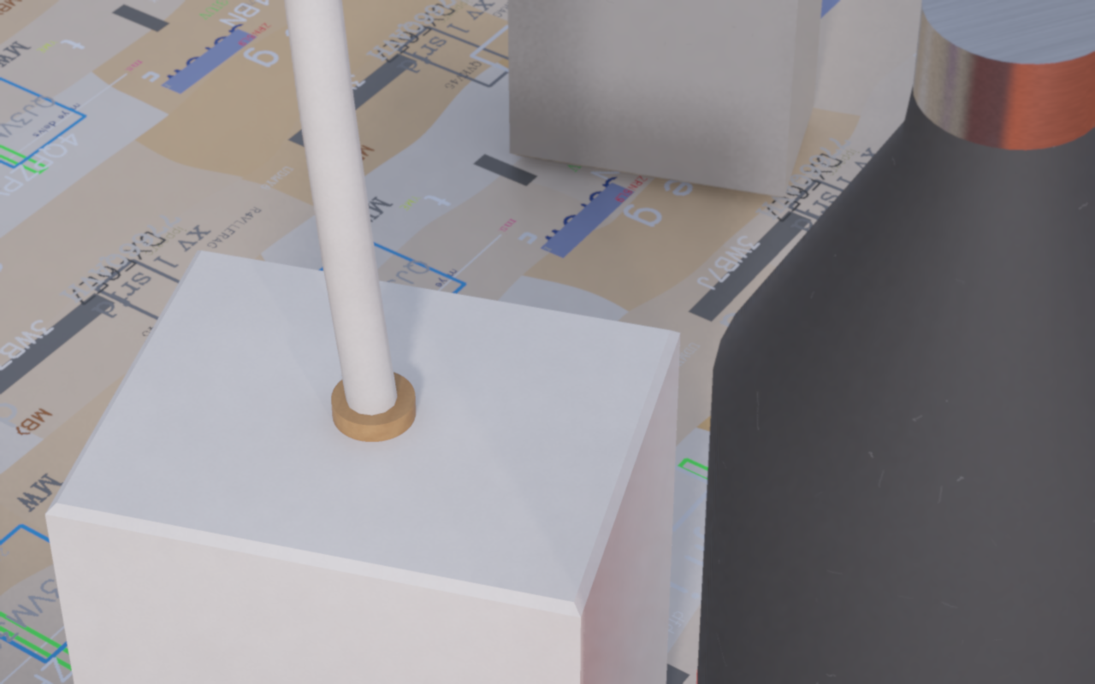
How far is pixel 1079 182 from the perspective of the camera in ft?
1.376

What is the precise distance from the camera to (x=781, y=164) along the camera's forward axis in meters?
0.872

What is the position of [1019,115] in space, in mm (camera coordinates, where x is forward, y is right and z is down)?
(408, 71, -34)

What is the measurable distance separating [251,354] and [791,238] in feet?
0.975

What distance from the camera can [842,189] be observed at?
89.1cm

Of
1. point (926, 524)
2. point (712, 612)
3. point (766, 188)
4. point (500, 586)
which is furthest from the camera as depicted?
point (766, 188)

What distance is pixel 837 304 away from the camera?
1.429ft

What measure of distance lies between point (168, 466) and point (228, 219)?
30.0cm

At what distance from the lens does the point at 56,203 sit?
886mm

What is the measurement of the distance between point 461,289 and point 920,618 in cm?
42.6

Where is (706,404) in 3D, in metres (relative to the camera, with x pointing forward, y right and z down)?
(0.811, 0.048, 0.019)

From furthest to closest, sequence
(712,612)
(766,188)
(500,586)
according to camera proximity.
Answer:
(766,188), (500,586), (712,612)

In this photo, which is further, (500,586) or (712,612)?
(500,586)

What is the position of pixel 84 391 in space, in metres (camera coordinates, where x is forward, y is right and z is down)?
(0.816, -0.140, 0.015)

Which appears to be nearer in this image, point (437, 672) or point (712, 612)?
point (712, 612)

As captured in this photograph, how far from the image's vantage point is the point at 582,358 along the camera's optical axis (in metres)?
0.614

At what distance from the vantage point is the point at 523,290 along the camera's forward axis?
85.2cm

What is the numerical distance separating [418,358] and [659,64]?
27.0 centimetres

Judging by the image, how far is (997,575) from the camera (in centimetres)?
43.1

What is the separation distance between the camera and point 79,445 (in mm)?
798

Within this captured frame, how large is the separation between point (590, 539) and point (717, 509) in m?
0.104

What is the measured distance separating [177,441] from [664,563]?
0.133m
